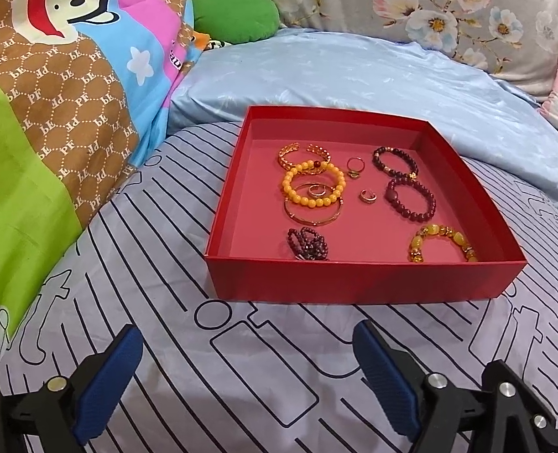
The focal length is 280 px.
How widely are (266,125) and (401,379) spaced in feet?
1.066

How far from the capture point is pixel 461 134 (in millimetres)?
351

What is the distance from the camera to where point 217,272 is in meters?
0.165

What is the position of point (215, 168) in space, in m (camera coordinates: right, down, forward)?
(-0.071, -0.067, 0.310)

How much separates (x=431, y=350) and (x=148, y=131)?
1.413ft

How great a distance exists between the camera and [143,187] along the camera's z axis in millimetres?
285

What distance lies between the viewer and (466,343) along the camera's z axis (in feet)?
0.535

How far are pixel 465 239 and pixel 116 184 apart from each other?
387 millimetres

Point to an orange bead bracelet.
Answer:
(312, 203)

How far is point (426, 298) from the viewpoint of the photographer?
18.2 cm

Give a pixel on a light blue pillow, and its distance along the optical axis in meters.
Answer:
[360,71], 0.521 meters

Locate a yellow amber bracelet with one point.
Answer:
(443, 233)

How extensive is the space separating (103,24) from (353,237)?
0.422m

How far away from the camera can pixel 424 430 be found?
0.048 m

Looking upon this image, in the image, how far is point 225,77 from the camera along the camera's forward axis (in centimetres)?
45.2

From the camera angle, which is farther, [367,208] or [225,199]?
[367,208]

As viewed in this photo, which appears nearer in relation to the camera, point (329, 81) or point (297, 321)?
point (297, 321)

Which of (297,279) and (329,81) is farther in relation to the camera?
(329,81)

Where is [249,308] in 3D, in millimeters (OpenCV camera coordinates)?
(-20, 57, 187)

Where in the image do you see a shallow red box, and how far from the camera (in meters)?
(360,283), 0.168 meters

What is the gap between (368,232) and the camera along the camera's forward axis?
241mm
